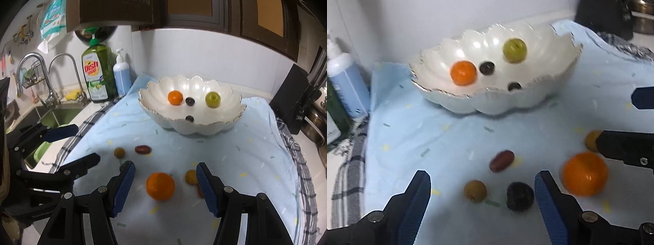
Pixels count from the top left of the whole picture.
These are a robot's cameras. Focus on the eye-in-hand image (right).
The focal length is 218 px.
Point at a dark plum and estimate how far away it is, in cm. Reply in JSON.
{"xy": [519, 196], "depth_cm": 18.5}
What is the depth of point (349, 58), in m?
0.324
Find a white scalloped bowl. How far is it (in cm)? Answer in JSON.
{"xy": [502, 103], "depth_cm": 26.1}
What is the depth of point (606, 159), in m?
0.213
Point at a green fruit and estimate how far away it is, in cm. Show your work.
Position in the image: (514, 50)
Opposite edges: (514, 37), (514, 63)
Size in the image = 63 - 37 = 26 px
True size: about 5.1 cm
Distance from the camera = focal length * true size / size in the image = 218 * 5.1 / 26 = 42.8 cm
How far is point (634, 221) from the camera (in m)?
0.150
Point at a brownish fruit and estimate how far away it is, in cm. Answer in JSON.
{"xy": [475, 191], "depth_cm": 20.4}
